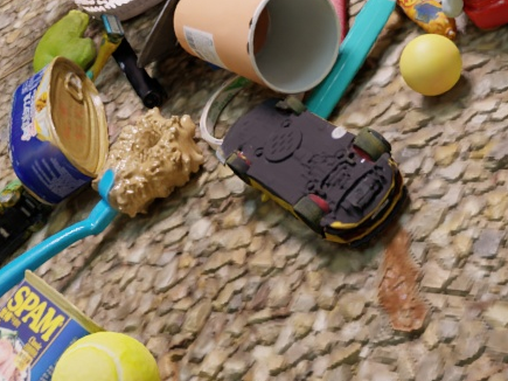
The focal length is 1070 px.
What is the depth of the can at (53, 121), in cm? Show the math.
Edges: (58, 56), (58, 203)
True size ≈ 12.2 cm
Size in pixels = 203 - 56 = 147 px
Depth = focal length * true size / size in pixels = 1070 * 12.2 / 147 = 88.8 cm
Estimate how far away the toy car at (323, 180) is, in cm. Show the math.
Edges: (243, 113), (392, 218)
True size ≈ 11.9 cm
Size in pixels = sqrt((392 - 243)^2 + (218 - 113)^2) = 182 px
Depth = focal length * true size / size in pixels = 1070 * 11.9 / 182 = 70.0 cm
